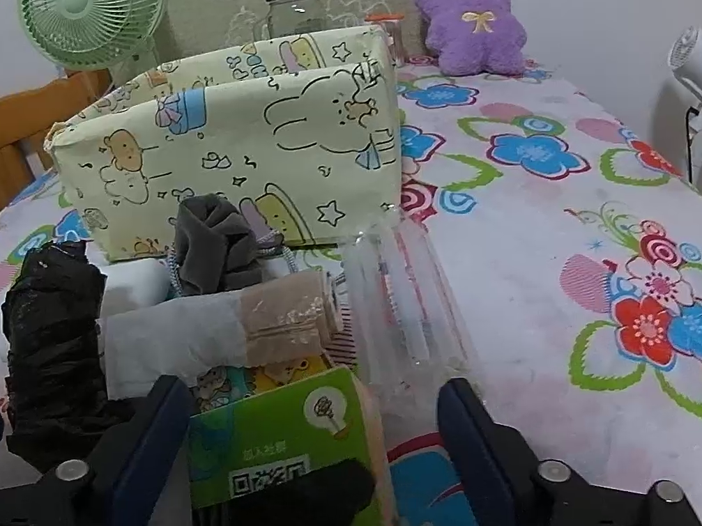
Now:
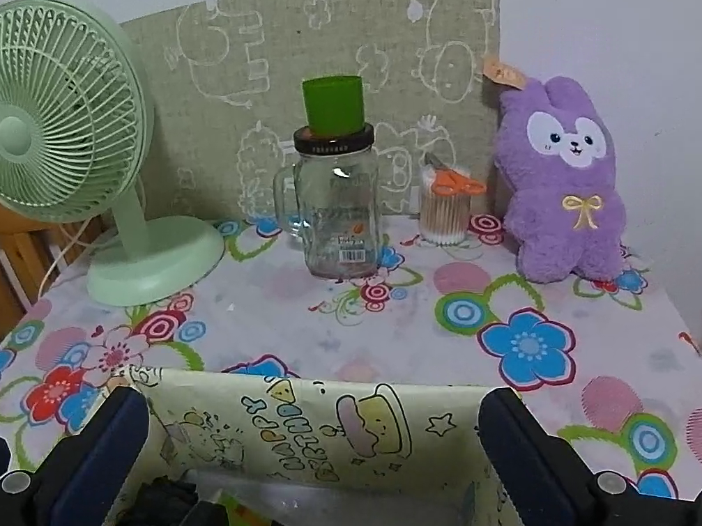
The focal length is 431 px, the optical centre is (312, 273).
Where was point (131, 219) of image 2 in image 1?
hidden
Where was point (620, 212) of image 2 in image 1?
[514, 25]
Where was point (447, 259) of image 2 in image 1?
hidden
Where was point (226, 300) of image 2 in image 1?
hidden
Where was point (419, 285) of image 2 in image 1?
hidden
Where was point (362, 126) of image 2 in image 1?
out of view
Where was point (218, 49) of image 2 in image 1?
out of view
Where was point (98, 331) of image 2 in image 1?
hidden
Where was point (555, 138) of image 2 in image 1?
out of view
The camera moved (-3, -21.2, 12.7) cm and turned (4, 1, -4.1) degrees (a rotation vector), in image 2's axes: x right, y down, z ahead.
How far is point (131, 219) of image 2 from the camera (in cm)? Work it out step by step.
Same point in image 1: hidden, so can't triangulate
Depth by eye ≈ 44.3 cm
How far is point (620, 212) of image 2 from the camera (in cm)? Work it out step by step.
Same point in image 1: (514, 25)
Lens distortion: too large to triangulate
Depth by eye ≈ 34.6 cm
